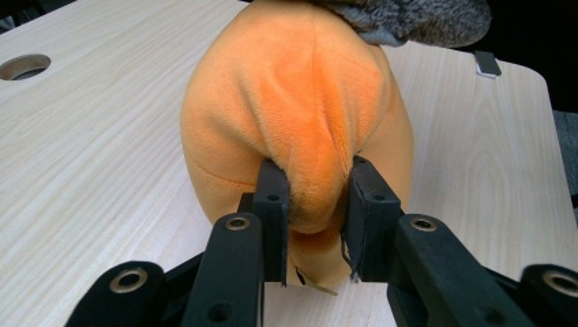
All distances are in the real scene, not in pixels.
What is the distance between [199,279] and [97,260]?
0.563ft

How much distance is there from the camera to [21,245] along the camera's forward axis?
0.189 m

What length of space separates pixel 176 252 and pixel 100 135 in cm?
13.6

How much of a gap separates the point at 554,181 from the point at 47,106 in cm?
44.7

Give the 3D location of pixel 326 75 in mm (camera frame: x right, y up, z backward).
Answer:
(11, 26, -88)

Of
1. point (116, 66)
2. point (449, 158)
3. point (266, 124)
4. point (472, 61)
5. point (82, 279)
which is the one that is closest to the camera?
point (266, 124)

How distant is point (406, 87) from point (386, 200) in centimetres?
27.0

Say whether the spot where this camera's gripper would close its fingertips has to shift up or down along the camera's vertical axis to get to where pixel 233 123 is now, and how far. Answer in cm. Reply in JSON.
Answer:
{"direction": "up", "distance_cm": 2.0}

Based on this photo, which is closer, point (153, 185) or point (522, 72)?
point (153, 185)

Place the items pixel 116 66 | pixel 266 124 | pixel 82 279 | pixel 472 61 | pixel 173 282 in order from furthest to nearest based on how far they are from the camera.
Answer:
1. pixel 472 61
2. pixel 116 66
3. pixel 82 279
4. pixel 266 124
5. pixel 173 282

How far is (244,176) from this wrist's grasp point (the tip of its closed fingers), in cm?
2.7

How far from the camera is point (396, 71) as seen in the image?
32.9 centimetres

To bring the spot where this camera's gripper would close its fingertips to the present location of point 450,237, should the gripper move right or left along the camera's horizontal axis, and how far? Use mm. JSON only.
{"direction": "right", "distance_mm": 27}

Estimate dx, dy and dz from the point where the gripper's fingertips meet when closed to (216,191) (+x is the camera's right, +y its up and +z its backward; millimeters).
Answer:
(-38, -3, -2)

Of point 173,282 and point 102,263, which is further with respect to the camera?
point 102,263

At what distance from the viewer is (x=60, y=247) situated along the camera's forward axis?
18.9 centimetres

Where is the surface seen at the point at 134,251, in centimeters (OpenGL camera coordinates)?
(-10.0, -5.7, -19.0)

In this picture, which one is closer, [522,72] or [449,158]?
[449,158]

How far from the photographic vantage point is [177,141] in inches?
9.89

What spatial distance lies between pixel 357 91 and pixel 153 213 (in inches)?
6.90

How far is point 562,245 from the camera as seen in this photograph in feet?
0.664

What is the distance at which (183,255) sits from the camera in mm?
189

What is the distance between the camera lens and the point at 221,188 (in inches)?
4.48

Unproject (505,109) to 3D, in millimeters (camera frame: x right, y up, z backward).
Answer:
(216, 54, -293)

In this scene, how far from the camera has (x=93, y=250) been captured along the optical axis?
0.189 meters

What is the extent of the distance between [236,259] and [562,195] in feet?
0.920

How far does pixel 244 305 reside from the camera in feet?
0.161
